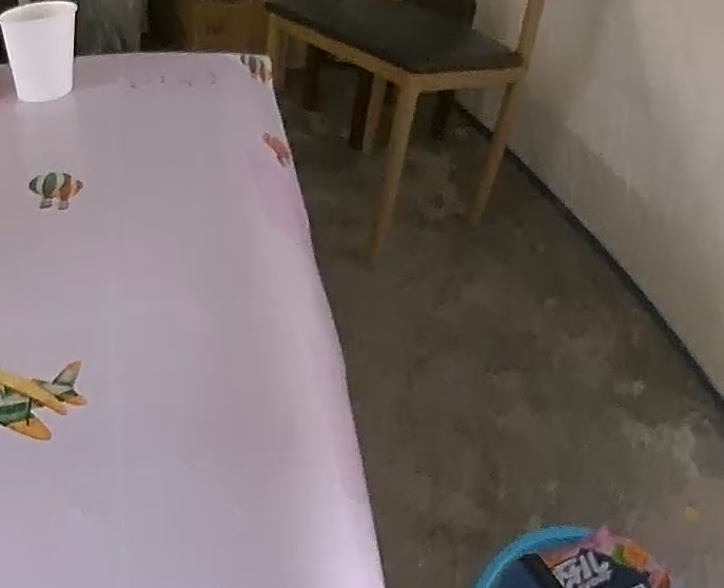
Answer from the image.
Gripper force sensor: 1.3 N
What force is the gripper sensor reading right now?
The gripper force sensor reads 1.3 N.
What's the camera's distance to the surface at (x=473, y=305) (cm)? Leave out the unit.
114.0
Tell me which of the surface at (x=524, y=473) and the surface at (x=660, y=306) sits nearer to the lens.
surface at (x=524, y=473)
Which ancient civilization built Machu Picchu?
The Inca
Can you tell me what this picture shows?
It shows a table with a pale, pinkish cover printed with colourful aircraft, a white cup on top, a wooden chair with a dark seat behind it, and a blue-rimmed container on a worn grey floor.
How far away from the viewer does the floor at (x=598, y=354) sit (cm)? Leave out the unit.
110.6
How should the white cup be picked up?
Grip it gently around the sides and keep it upright, since it looks thin and could be crushed or spill.
